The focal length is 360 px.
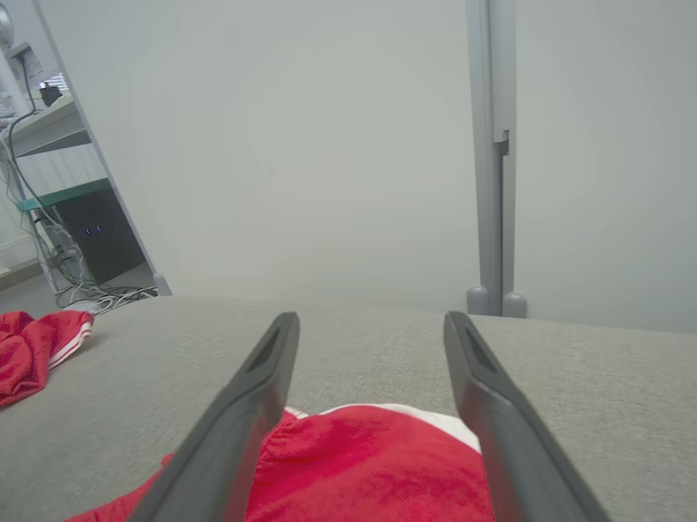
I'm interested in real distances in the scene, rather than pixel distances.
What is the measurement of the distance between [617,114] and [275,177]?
1.953 feet

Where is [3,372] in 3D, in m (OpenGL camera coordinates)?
(-0.350, -0.113, -0.358)

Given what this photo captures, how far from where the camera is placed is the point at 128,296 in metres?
1.691

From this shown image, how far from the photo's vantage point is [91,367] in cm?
38.6

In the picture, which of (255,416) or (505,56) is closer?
(255,416)

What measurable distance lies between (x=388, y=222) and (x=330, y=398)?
473 millimetres

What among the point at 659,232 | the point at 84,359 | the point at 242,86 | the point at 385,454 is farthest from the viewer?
the point at 242,86

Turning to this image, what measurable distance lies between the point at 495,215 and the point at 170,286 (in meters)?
0.994

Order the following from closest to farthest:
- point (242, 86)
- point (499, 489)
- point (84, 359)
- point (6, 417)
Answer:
point (499, 489), point (6, 417), point (84, 359), point (242, 86)

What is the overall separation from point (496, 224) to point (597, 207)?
147 millimetres

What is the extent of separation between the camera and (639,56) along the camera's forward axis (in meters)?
0.415

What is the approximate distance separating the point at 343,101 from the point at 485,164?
26.5cm

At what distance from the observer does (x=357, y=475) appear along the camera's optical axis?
0.137 meters

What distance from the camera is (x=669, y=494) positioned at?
0.150m

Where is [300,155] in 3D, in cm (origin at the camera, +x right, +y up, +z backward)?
(-9.3, 20.6, -72.5)

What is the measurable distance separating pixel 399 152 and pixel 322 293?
0.374 metres

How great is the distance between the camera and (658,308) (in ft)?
1.642

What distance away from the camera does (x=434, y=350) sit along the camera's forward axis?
0.298 meters

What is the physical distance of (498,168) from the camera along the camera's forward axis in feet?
1.851

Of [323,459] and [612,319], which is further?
[612,319]

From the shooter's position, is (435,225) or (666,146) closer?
(666,146)

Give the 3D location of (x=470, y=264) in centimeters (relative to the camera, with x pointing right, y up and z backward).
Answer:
(22.1, -0.6, -64.3)

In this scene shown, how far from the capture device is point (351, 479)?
13.6 cm
